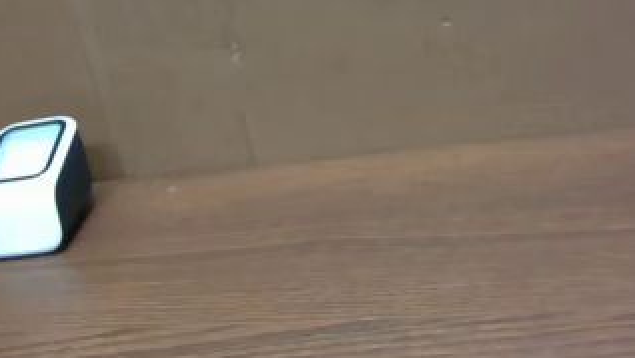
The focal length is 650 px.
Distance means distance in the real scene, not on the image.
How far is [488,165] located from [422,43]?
121mm

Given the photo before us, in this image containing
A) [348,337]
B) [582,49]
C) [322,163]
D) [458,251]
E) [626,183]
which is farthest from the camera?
[322,163]

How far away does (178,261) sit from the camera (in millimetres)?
506

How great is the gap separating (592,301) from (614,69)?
0.864 ft

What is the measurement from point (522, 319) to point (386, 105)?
0.278m

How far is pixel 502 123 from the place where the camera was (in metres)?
0.614

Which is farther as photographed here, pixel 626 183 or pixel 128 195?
pixel 128 195

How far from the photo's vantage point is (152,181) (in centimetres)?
66.5

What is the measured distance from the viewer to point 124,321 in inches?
17.48

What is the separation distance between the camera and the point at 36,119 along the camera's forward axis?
669 mm

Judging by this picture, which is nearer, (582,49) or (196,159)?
(582,49)

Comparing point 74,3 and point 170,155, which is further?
point 170,155

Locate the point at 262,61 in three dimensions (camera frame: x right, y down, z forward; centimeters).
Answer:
(-5.4, -11.1, 61.2)

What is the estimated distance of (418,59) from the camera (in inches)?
23.45

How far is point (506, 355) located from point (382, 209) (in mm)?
191

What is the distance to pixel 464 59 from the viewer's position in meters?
0.592

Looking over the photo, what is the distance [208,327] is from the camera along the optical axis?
0.424 metres

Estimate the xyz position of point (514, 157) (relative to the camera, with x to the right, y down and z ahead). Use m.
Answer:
(0.167, -0.019, 0.583)

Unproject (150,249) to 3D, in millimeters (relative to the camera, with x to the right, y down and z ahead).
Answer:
(-141, 59, 534)

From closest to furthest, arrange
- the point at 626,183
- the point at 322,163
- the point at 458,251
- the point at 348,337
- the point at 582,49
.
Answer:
1. the point at 348,337
2. the point at 458,251
3. the point at 626,183
4. the point at 582,49
5. the point at 322,163

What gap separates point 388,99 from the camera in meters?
0.616

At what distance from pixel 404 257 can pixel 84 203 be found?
12.80 inches

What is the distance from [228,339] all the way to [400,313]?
4.31 inches
